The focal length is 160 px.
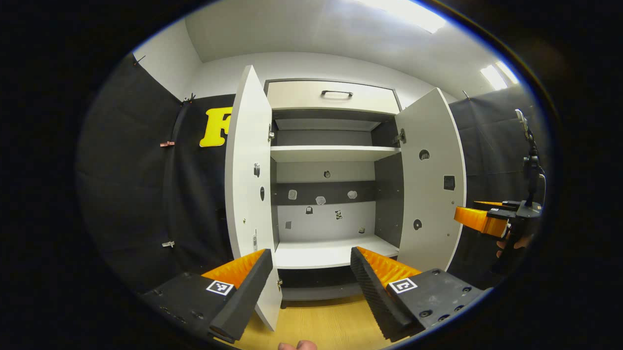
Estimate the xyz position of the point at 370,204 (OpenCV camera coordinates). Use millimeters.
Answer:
(312, 175, 786)

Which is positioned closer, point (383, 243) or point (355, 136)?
point (383, 243)

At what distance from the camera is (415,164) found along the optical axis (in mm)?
426

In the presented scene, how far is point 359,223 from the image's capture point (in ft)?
2.53

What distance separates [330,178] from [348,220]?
26.4cm

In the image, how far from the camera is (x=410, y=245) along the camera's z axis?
16.41 inches

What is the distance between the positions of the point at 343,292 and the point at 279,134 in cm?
88.0

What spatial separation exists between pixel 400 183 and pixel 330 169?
1.174ft

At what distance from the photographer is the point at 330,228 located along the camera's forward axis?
761 millimetres

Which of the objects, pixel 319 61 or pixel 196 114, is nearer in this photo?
pixel 196 114

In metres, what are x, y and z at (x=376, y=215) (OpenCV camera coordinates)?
(0.346, 0.246, 0.763)

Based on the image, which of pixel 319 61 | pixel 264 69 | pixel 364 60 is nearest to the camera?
pixel 264 69

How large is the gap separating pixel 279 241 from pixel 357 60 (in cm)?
220.7

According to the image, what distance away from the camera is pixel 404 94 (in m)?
1.38

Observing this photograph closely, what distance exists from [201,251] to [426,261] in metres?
1.17

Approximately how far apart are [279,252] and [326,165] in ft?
1.72

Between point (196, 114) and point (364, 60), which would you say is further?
point (364, 60)

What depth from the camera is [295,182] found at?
0.78 metres

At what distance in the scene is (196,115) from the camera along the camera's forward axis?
2.655 feet

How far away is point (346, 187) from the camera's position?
0.79 meters

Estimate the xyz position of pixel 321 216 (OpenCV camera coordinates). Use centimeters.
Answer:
(5.2, 23.9, 76.5)

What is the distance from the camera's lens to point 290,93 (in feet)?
1.67

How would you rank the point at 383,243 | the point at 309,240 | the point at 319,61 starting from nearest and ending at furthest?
the point at 383,243
the point at 309,240
the point at 319,61
